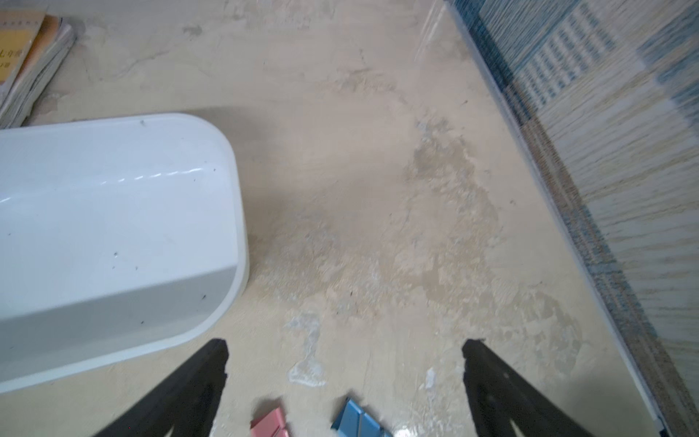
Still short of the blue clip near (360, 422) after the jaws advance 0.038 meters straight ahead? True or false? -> True.
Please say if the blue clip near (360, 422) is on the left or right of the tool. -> It's right for the blue clip near (360, 422).
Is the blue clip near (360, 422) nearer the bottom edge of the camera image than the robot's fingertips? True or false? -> True.
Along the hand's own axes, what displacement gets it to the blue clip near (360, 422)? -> The gripper should go 0.012 meters right, 0.153 meters down and 0.052 meters forward.
